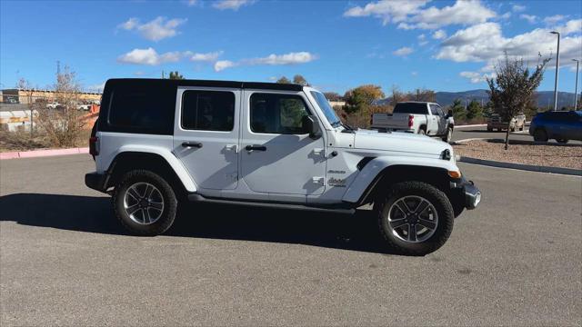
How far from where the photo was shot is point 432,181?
16.8ft

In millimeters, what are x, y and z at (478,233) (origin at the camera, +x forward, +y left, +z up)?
(5867, -2434, -914)

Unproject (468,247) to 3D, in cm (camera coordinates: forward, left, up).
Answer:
(530, -208, -99)

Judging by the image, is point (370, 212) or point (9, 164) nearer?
point (370, 212)

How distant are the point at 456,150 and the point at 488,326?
14709mm

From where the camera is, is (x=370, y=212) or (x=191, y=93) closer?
(x=191, y=93)

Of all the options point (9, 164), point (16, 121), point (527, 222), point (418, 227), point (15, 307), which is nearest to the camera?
point (15, 307)

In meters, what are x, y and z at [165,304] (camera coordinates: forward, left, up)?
(3.69, 1.02, -1.15)

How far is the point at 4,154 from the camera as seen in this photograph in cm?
1378

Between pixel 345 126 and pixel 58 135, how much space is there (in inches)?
559

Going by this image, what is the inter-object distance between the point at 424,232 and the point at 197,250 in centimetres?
255

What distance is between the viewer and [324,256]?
4.91 m

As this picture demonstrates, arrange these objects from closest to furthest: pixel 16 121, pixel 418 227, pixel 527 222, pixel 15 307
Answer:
pixel 15 307 < pixel 418 227 < pixel 527 222 < pixel 16 121

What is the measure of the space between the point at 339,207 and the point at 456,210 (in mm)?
1503

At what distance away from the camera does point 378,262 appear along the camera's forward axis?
4754 millimetres

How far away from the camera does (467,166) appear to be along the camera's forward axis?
1321 centimetres

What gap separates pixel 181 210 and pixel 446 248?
10.7 feet

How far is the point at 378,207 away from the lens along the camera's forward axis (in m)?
5.07

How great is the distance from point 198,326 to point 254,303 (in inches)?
21.4

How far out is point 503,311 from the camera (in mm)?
3637

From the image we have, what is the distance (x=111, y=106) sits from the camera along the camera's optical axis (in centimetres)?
560

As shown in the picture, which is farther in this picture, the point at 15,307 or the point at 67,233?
the point at 67,233

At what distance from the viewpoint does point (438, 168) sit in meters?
4.92
